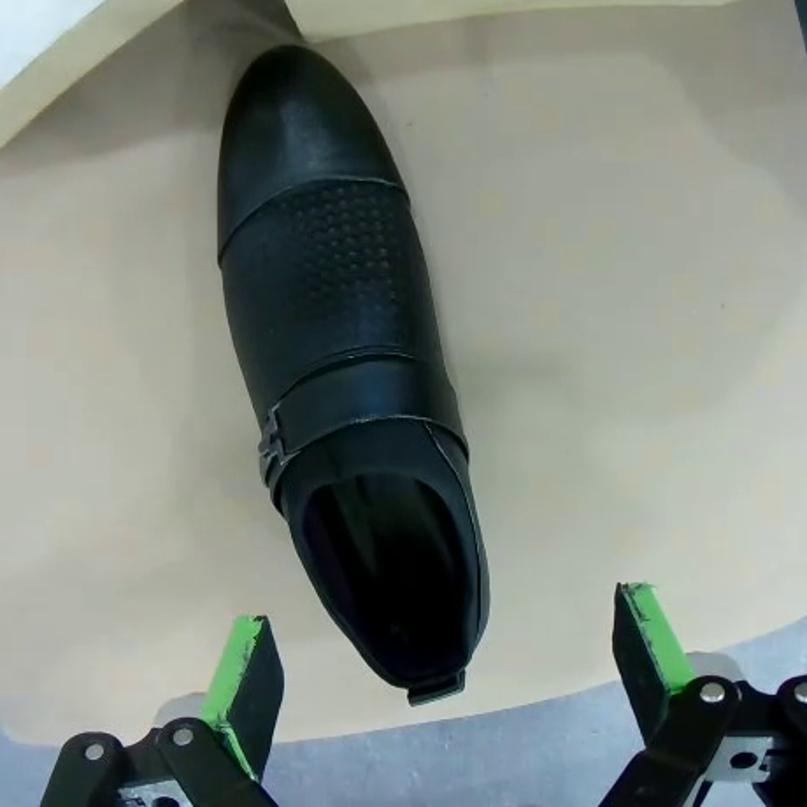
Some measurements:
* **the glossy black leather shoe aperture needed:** 77mm.
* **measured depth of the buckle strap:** 213mm.
